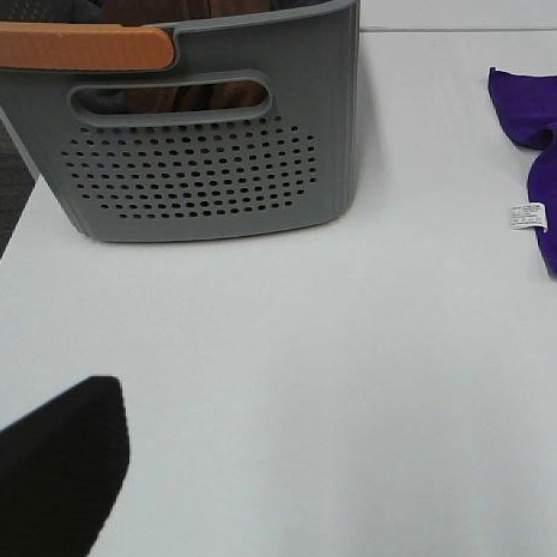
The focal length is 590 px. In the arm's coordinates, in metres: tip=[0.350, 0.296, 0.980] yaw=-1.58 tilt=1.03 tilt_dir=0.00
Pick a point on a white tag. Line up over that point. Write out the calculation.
White tag: pixel (527, 215)
Going straight down, the gripper lands: below the image
Error right in the image ~ 0.143 m
Error up in the image ~ 0.292 m
Image right, in the arm's axes = (cos(yaw), sin(yaw)) = (cos(-1.58), sin(-1.58)) = (-0.009, -1.000)
Image up, in the arm's axes = (-sin(yaw), cos(yaw)) = (1.000, -0.009)
Move = error right * image right + error up * image up = 0.143 * (-0.009, -1.000) + 0.292 * (1.000, -0.009) = (0.291, -0.146) m
Goal = tip + move = (0.350, 0.296) + (0.291, -0.146) = (0.641, 0.150) m
Distance to move = sqrt(0.291**2 + (-0.146)**2) = 0.326 m
Already lined up (within 0.02 m)? 0.326 >= 0.02, so no
